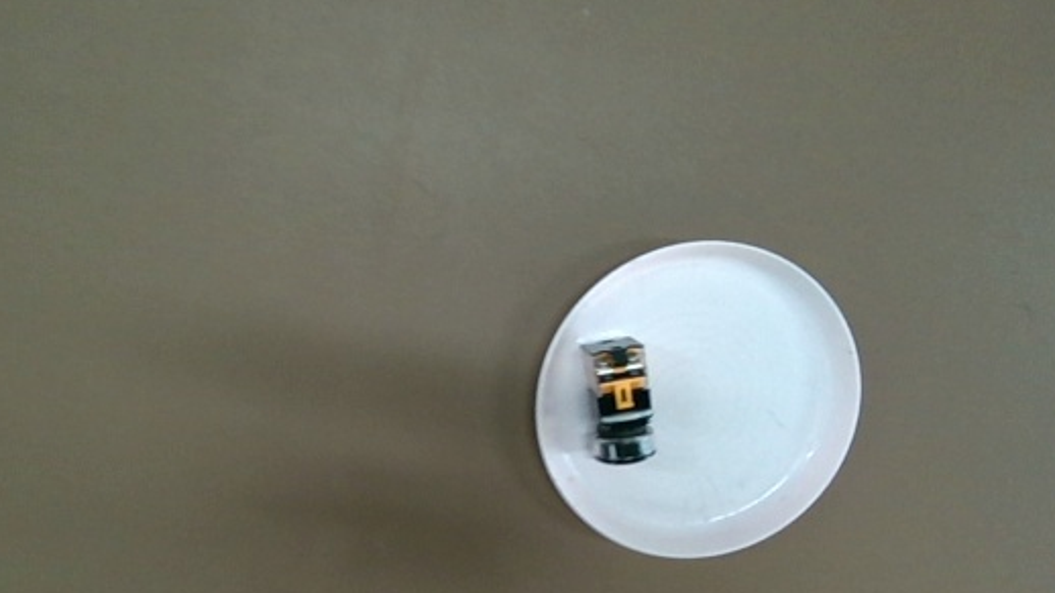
> Give your best guess for how wide the white plate at (750,353) is.
18.6 centimeters
